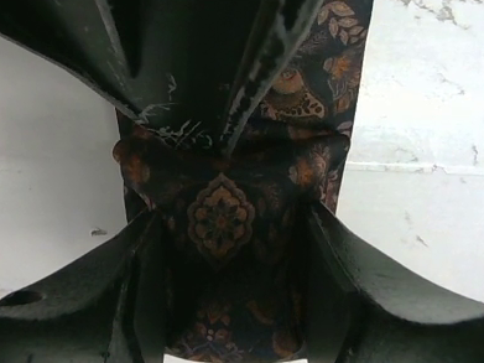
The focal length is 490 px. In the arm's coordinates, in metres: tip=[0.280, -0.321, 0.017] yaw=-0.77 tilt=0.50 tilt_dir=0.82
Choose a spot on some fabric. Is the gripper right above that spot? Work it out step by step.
Fabric: pixel (235, 264)
Where the gripper would land: (235, 202)
Gap right in the picture ≈ 0.001 m
Gap up in the picture ≈ 0.001 m
Picture right, in the arm's axes = (cos(yaw), sin(yaw)) = (cos(-0.77), sin(-0.77)) = (0.718, -0.696)
Picture up, in the arm's axes = (-sin(yaw), cos(yaw)) = (0.696, 0.718)
Move = gap right × picture right + gap up × picture up = 0.001 × (0.718, -0.696) + 0.001 × (0.696, 0.718) = (0.001, 0.000) m
Target = tip + move = (0.280, -0.321) + (0.001, 0.000) = (0.281, -0.321) m
Distance to move = √(0.001² + 0.000²) = 0.001 m
Lined up (within 0.02 m)? 0.001 < 0.02, so yes
